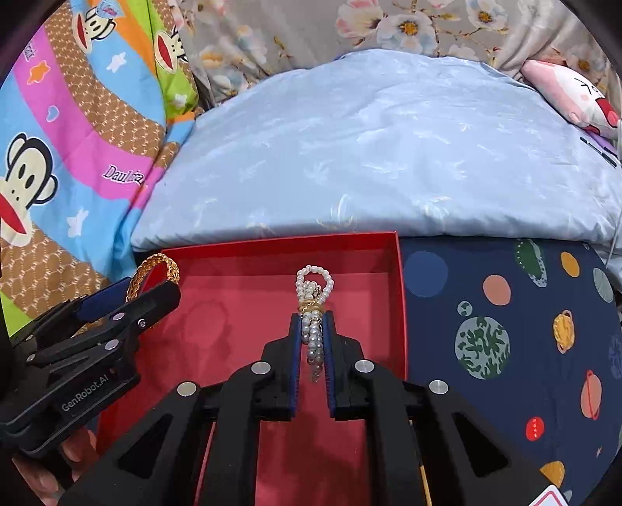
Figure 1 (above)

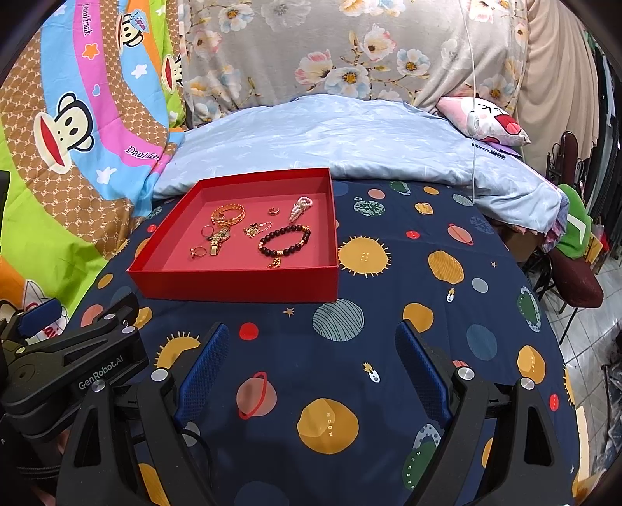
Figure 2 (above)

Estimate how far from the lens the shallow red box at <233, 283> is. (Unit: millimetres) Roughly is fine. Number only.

223

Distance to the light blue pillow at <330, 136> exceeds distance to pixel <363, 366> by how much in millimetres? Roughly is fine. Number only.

400

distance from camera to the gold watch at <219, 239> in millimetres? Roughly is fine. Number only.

312

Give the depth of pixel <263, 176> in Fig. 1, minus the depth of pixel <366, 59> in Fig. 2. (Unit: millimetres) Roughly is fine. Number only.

-510

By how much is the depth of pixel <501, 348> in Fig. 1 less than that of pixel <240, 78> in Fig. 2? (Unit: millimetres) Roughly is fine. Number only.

735

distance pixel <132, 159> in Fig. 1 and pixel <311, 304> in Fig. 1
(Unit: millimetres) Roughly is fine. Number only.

507

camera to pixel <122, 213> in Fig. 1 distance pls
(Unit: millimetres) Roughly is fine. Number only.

304

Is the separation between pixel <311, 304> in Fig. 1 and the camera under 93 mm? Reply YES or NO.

NO

